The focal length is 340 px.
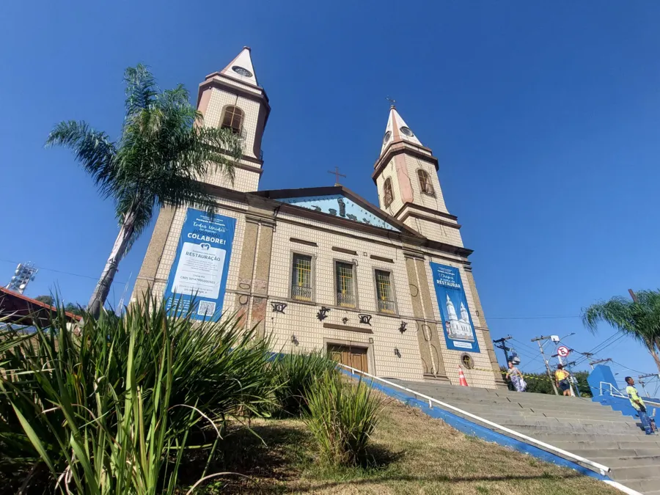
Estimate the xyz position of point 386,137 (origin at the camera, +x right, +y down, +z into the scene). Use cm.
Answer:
(387, -742, 2304)

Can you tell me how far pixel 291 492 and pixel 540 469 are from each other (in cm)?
384

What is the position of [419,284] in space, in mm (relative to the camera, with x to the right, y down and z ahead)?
(4115, 1717, 15669)

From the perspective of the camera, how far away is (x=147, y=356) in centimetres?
254

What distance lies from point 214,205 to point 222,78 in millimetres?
10683

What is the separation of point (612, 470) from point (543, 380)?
21.5 metres

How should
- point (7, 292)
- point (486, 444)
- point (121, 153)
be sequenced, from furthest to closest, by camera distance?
point (7, 292) > point (121, 153) > point (486, 444)

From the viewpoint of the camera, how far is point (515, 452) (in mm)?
5384

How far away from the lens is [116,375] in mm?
2361

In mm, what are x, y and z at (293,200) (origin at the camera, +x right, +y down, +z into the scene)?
(-1676, -2199, 16073)

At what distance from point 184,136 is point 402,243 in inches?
443

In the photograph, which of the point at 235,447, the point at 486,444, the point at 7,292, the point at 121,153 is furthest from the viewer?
the point at 7,292

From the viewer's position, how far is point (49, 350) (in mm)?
2259

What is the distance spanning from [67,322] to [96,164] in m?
7.00

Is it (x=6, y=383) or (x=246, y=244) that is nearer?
(x=6, y=383)

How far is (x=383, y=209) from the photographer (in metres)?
20.9

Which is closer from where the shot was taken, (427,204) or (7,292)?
(7,292)

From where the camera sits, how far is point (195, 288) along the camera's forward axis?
11.9 m

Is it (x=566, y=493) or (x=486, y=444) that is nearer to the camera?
(x=566, y=493)

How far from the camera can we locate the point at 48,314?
2.54 meters

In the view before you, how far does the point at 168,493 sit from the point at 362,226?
1498 cm

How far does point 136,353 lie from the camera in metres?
2.52

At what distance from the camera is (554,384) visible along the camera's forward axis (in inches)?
670
